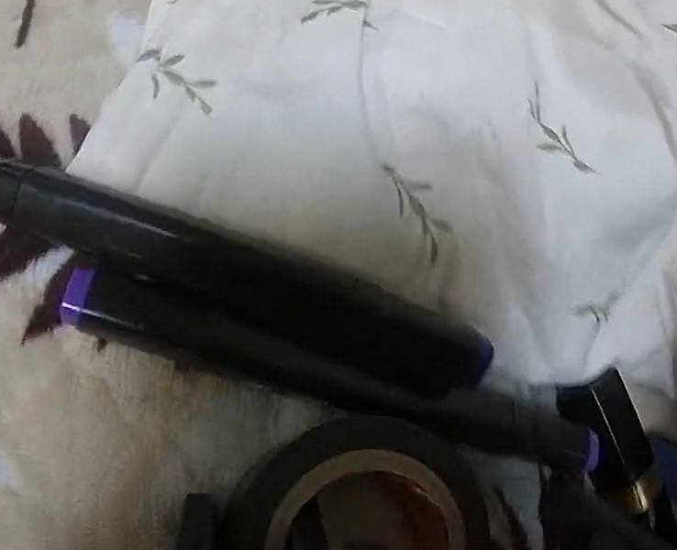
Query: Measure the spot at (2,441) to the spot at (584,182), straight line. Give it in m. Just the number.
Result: 0.150
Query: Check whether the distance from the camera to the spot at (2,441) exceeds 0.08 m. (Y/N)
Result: Y
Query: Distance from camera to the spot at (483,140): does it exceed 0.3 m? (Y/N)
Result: N
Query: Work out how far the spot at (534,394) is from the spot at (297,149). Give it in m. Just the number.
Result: 0.095
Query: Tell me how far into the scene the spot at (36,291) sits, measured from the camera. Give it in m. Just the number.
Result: 0.118
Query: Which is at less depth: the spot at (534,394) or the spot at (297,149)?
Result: spot at (297,149)
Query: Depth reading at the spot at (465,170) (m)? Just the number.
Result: 0.132
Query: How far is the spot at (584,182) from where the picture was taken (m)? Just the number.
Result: 0.132
